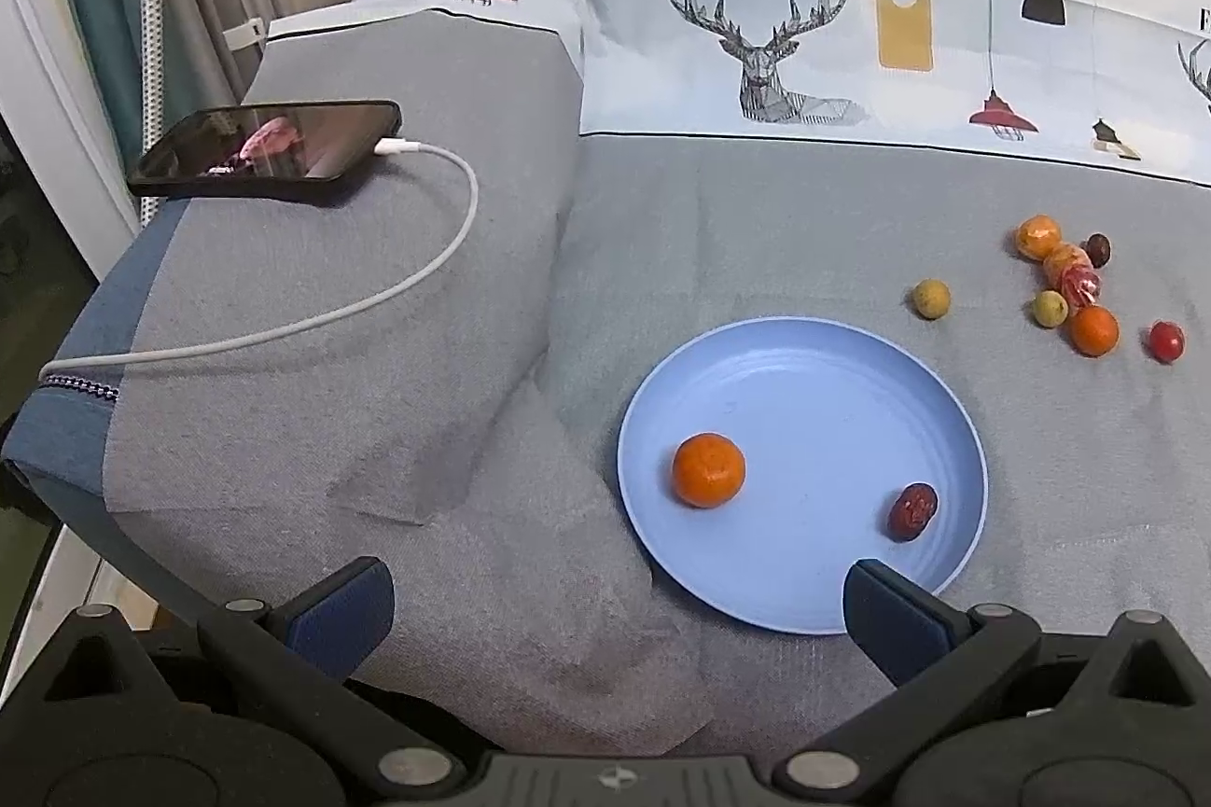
1. If a flashlight at the small orange at (x=708, y=470) were aimed straight at the brown date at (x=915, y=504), which way across the photo would its beam point, left or right?
right
2. Which way, right or left, should the view swing so the shot moves off the small orange at (x=708, y=470) and onto the brown date?
right
3. On a centred gripper, which side is a bumper pad against the blue plate at (x=838, y=419) least needed, left or right?
left
4. To find the blue plate at (x=838, y=419) in a copy of this photo flipped top-to-bottom, should you look on the left or right?
right
5. If the image is covered over from the bottom upward, is the yellow fruit at (x=931, y=297) hidden before the brown date?
no
